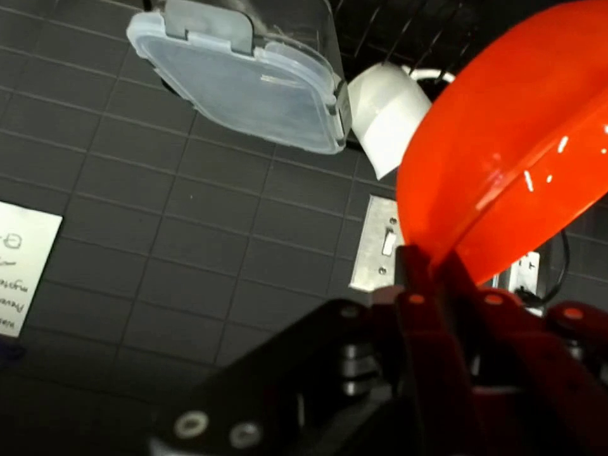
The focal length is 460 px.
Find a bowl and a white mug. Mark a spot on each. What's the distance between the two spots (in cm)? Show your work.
Bowl: at (527, 139), depth ≈ 14.6 cm
White mug: at (387, 114), depth ≈ 44.7 cm
Offset in the image plane ≈ 8.3 cm
Depth offset = 44.7 - 14.6 = 30.1 cm
Straight-line distance = sqrt(offset in the image plane^2 + depth offset^2) = sqrt(8.3^2 + 30.1^2) = 31.2 cm
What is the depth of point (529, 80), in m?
0.15
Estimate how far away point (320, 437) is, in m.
0.11
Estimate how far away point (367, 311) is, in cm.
12.0
